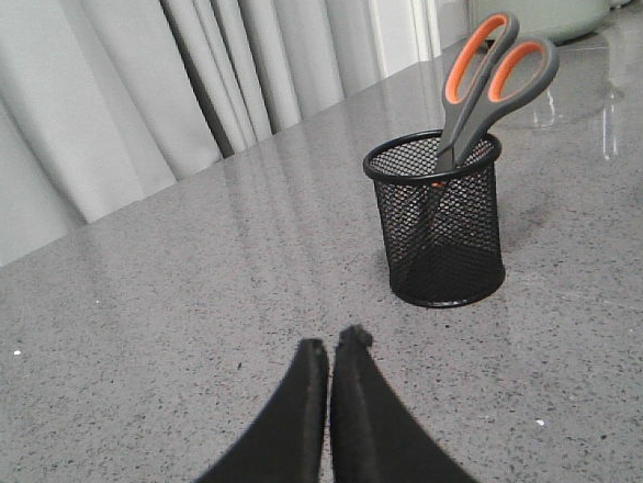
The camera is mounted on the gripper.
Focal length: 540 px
The surface at (421, 149) and the surface at (472, 126): distance in cm? A rough figure will do. Digits only.
5
The surface at (251, 312) and the surface at (624, 283): distance in cm? A rough figure will do. Digits only.
26
The surface at (477, 168) and the surface at (453, 8): distance in cm? A rough figure will do. Digits only.
98
How much distance separates the camera from the surface at (453, 8) in cm? A rough figure will do. Digits only.
116
